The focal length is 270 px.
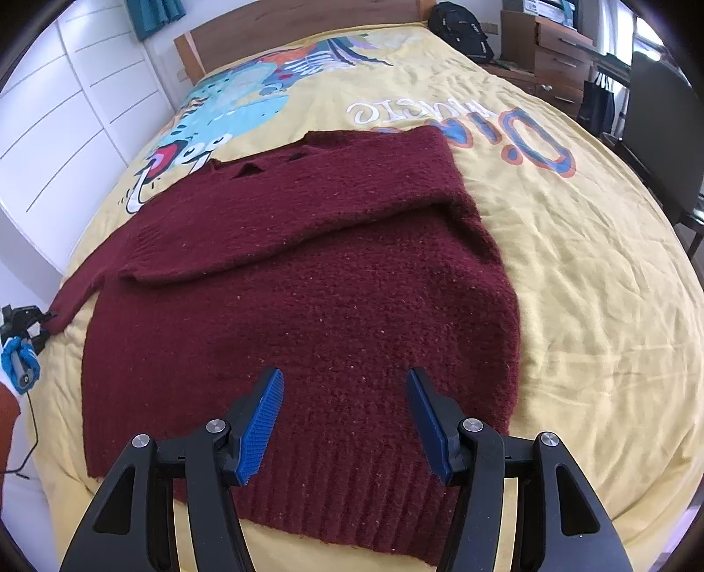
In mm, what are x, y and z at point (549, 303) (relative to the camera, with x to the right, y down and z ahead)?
(167, 2, 179)

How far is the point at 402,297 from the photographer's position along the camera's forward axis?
7.71 inches

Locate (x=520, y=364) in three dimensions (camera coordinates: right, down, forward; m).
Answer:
(0.127, 0.047, 0.166)

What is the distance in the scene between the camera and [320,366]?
0.605 ft

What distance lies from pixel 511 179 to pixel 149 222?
1.656 feet

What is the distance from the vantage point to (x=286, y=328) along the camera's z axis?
0.666 ft

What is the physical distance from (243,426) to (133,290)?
303 millimetres

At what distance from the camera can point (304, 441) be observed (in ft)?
0.531

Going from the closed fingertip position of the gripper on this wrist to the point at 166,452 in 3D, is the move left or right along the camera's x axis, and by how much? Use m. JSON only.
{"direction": "left", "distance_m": 0.058}

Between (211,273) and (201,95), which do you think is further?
(201,95)

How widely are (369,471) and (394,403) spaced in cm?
4.8

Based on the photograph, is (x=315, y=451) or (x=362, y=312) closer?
(x=315, y=451)

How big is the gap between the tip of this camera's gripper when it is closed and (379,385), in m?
0.051

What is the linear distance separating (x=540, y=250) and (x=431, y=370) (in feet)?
0.518

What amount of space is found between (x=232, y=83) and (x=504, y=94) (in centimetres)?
110.6

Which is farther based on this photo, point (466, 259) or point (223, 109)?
point (223, 109)

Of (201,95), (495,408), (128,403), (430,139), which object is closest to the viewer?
(495,408)

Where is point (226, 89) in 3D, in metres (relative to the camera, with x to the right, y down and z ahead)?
(-0.537, -0.945, 0.846)

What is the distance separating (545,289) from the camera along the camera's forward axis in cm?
18.5

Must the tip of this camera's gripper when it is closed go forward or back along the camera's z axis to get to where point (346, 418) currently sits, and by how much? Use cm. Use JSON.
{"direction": "forward", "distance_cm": 3.6}

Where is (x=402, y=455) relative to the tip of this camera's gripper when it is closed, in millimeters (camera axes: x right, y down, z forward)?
(34, 60, 19)

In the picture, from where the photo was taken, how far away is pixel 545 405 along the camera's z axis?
5.81 inches

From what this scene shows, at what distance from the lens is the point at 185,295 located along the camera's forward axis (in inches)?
9.47

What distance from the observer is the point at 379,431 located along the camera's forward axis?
0.517ft

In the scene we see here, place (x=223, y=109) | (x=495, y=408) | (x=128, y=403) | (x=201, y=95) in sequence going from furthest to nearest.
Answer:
(x=201, y=95) > (x=223, y=109) > (x=128, y=403) > (x=495, y=408)

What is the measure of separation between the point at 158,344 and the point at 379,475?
0.226 meters

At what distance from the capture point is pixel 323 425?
0.542 feet
